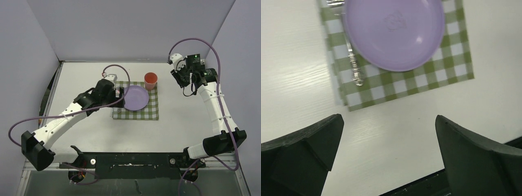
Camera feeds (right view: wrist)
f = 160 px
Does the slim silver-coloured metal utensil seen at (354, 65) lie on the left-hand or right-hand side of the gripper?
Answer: left
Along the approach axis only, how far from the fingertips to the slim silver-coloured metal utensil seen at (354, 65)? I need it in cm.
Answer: 16.9 centimetres
